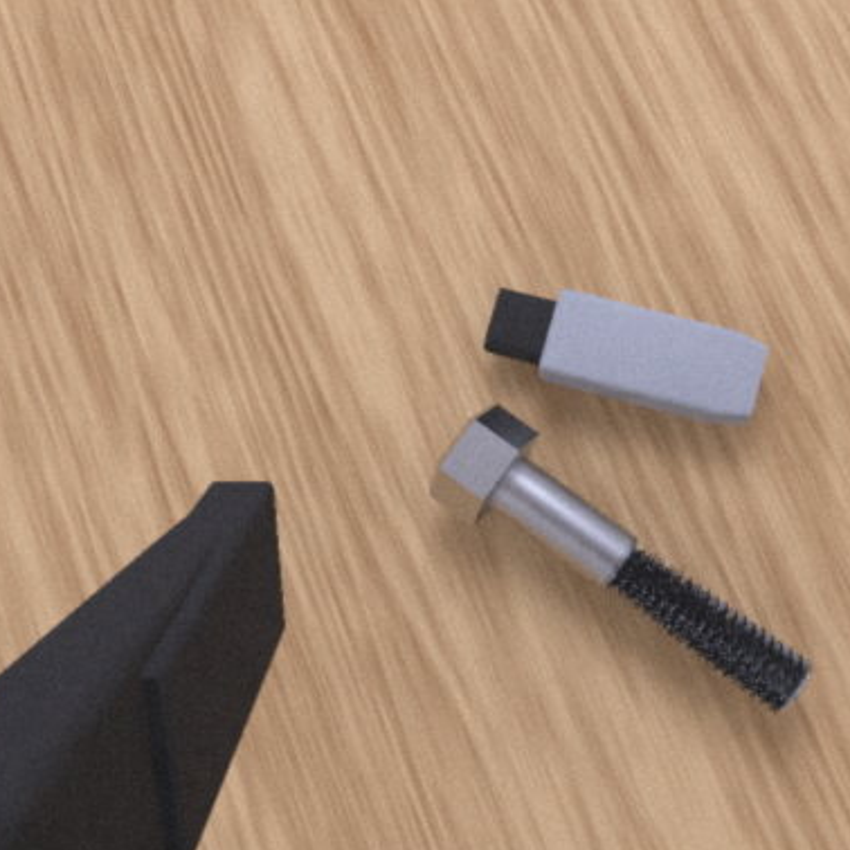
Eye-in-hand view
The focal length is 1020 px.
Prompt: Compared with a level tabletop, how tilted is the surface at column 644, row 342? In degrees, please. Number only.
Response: 0

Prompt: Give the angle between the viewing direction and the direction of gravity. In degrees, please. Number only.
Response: 13

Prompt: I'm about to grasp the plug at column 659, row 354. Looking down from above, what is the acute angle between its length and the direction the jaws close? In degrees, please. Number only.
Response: 16

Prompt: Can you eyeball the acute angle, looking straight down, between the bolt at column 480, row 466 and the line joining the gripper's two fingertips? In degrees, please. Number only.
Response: 36

